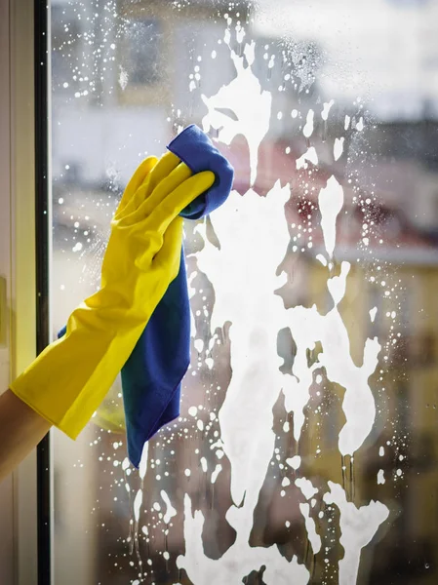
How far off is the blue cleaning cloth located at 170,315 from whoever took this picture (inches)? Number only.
31.1
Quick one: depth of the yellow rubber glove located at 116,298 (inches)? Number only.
29.0
